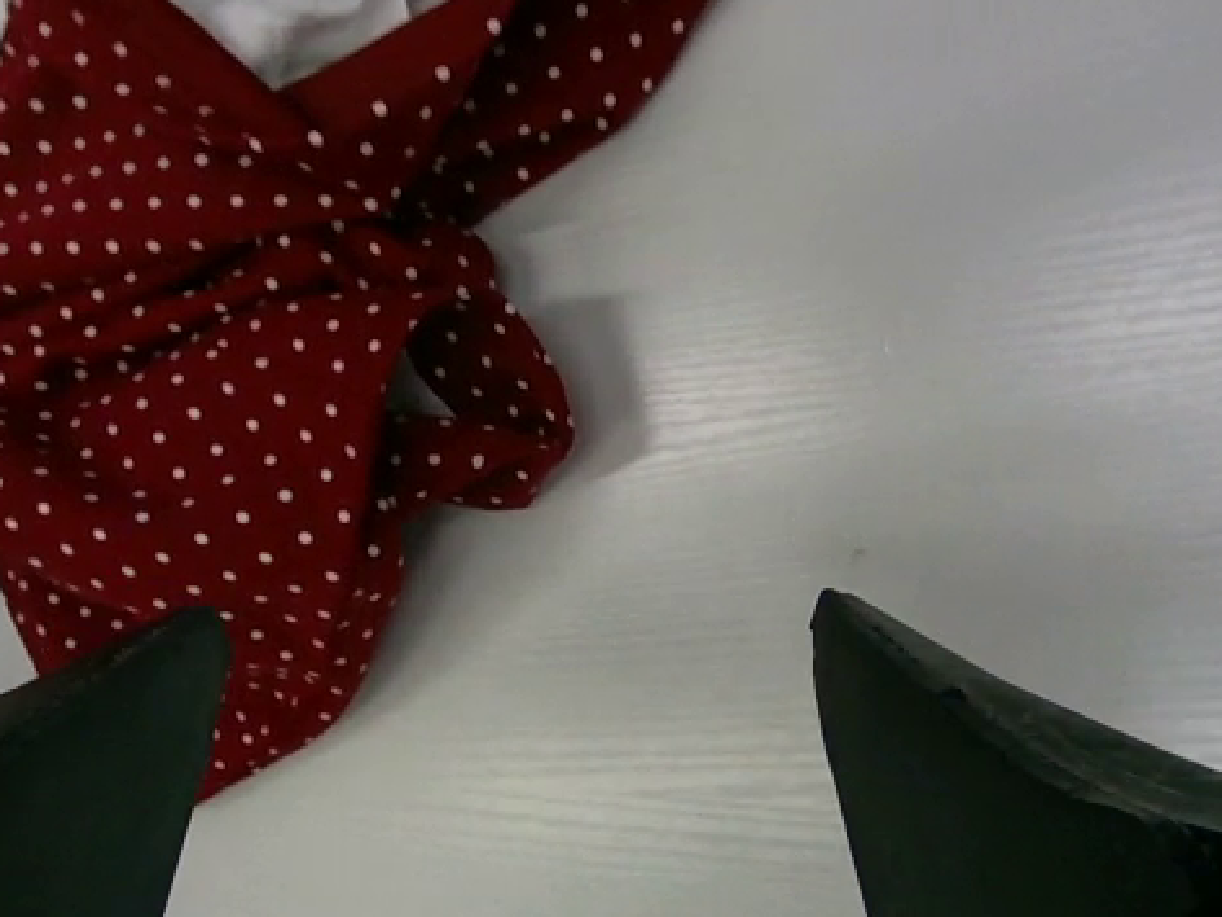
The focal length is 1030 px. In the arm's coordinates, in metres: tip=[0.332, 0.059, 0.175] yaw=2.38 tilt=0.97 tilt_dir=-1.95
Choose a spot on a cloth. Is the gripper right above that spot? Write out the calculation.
Cloth: pixel (135, 306)
Spot straight below the gripper: (792, 556)
Offset right in the image ≈ -0.168 m
Offset up in the image ≈ 0.072 m
Image right, in the arm's axes = (cos(yaw), sin(yaw)) = (cos(2.38), sin(2.38)) = (-0.724, 0.690)
Image up, in the arm's axes = (-sin(yaw), cos(yaw)) = (-0.690, -0.724)
Move = offset right × image right + offset up × image up = -0.168 × (-0.724, 0.690) + 0.072 × (-0.690, -0.724) = (0.072, -0.168) m
New position = tip + move = (0.332, 0.059) + (0.072, -0.168) = (0.404, -0.109) m
Distance to move = √(0.072² + (-0.168)²) = 0.183 m
Lined up (within 0.02 m)? 0.183 ≥ 0.02, so no
